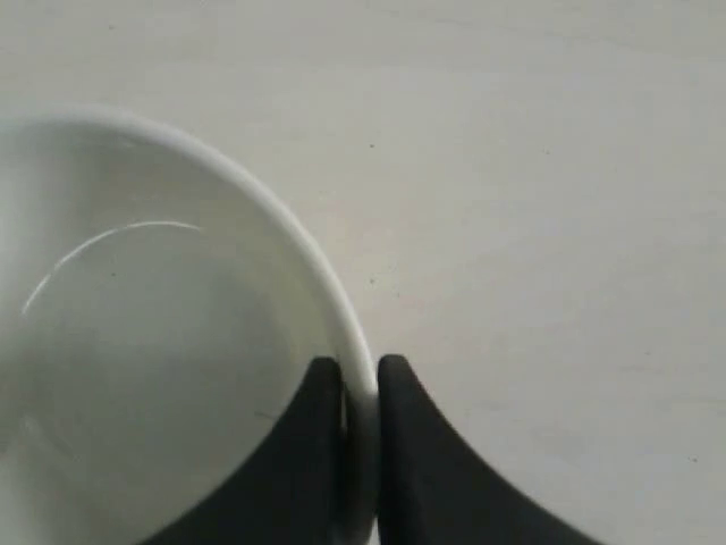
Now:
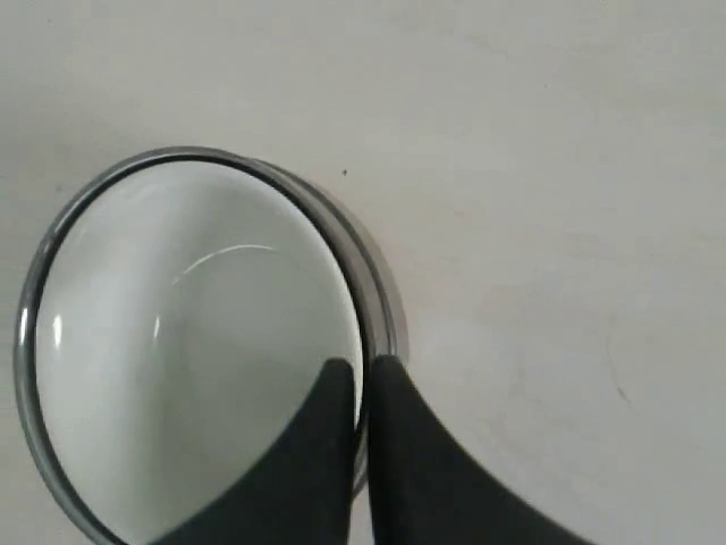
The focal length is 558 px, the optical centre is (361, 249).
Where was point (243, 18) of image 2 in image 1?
out of view
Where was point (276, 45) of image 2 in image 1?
out of view
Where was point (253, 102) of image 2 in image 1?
out of view
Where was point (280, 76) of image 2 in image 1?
out of view
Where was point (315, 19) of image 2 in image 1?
out of view
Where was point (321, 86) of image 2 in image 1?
out of view
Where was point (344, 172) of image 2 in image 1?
out of view
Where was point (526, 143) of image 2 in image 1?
out of view
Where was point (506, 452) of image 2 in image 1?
out of view
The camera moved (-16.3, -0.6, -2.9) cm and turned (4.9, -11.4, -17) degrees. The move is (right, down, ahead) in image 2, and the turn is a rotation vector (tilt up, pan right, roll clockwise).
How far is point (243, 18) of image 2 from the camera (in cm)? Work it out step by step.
In image 1: out of view, so can't triangulate
Estimated depth ≈ 27.5 cm
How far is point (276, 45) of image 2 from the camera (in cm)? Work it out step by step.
In image 1: out of view, so can't triangulate
Estimated depth ≈ 26.8 cm
